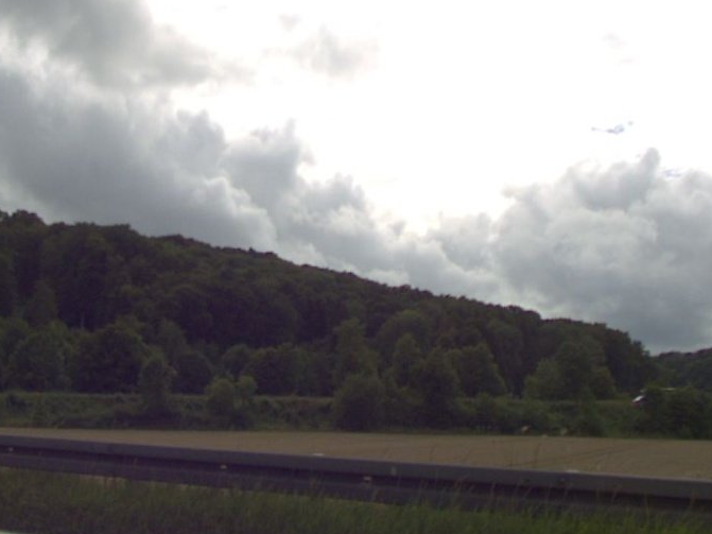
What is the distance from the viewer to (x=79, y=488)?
8.81 meters

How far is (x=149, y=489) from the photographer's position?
28.3 feet

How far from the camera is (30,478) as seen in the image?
9.52 metres

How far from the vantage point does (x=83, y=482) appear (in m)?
9.15

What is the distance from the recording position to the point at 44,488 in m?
9.05

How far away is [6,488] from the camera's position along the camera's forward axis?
29.7 ft
